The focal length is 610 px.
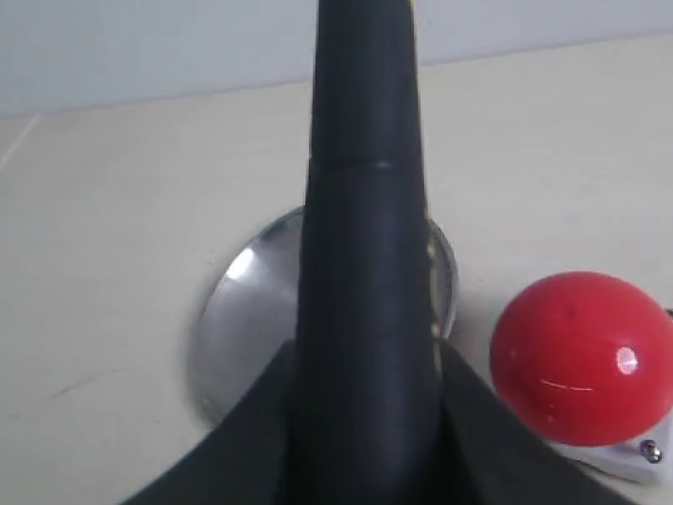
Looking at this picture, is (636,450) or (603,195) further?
(603,195)

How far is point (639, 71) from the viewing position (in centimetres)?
46.5

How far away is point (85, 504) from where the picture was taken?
1.481ft

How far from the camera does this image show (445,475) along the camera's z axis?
8.7cm

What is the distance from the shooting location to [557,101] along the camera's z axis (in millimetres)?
483

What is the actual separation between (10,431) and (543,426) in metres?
0.431

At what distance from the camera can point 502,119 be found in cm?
49.8

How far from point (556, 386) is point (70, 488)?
35.7 cm

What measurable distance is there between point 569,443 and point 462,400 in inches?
9.23

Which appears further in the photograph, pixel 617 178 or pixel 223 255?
pixel 223 255

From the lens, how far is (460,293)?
414 millimetres

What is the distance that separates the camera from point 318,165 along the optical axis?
0.315 feet

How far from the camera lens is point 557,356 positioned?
11.35 inches

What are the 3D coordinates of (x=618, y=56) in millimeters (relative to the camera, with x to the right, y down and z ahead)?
(228, -158, 484)

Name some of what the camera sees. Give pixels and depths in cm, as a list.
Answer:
- red button (586, 354): 28.5 cm
- silver plate (250, 311): 47.8 cm
- black handle (363, 260): 8.8 cm

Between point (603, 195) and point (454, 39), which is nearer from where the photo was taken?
point (603, 195)

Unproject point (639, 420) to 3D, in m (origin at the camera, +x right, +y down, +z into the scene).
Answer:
(0.136, 0.075, 0.279)

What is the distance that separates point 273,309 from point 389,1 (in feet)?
1.248
